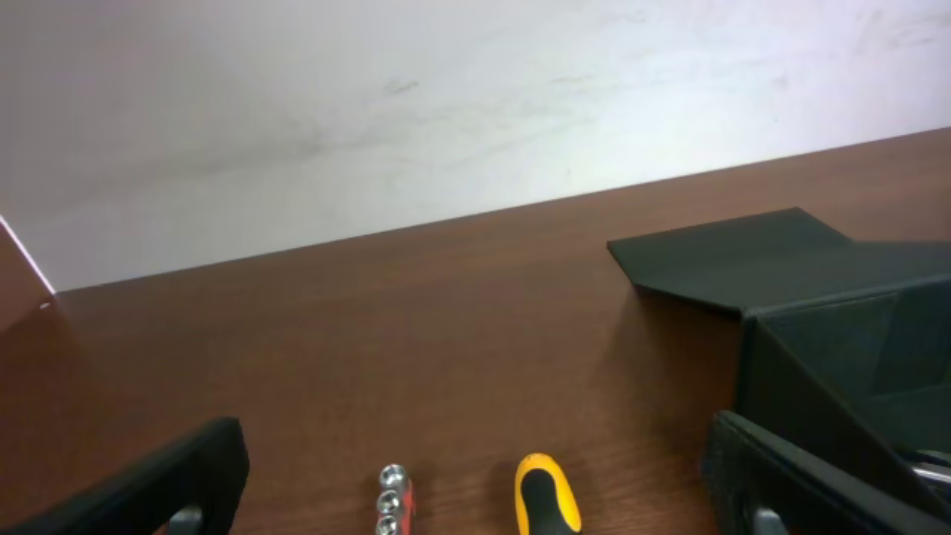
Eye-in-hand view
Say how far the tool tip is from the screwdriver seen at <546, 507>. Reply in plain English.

approx 161 mm

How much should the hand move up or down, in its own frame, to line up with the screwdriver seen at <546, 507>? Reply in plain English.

Move the gripper 132 mm down.

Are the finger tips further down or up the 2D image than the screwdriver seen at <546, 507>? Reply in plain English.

The finger tips are further up in the 2D image.

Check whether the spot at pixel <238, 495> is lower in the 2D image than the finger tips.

Yes.

